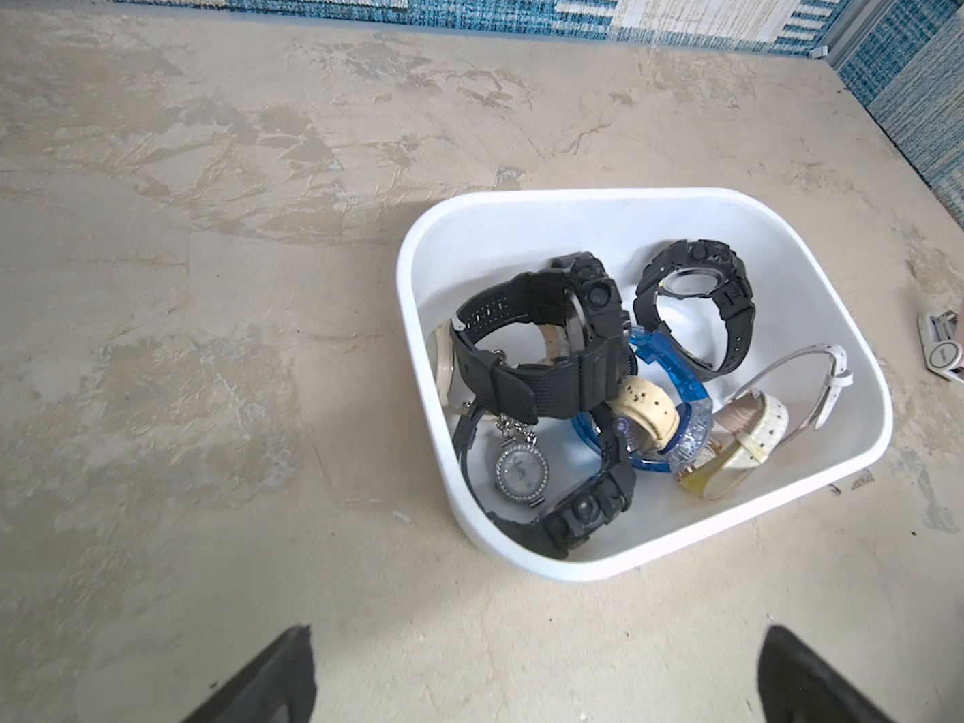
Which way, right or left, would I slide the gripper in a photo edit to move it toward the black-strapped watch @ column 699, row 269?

right

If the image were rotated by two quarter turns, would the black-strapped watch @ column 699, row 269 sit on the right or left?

left

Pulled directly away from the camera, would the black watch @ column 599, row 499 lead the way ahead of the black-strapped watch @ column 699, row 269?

no

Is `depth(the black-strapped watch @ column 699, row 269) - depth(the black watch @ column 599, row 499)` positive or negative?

positive

